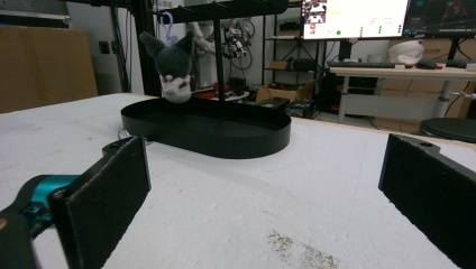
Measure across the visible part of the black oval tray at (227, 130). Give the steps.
True size ≈ 25.4 cm
Opposite edges: (123, 118), (289, 137)
Size in the image = √((289 − 123)² + (137 − 118)²) = 167 px
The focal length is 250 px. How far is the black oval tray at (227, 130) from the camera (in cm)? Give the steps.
Depth = focal length × true size ÷ size in the image = 250 × 25.4 ÷ 167 = 38.0 cm
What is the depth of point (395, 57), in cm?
148.9
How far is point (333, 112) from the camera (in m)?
2.75
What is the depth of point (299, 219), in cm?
19.8
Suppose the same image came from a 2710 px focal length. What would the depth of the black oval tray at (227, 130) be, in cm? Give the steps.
Depth = focal length × true size ÷ size in the image = 2710 × 25.4 ÷ 167 = 412.2 cm
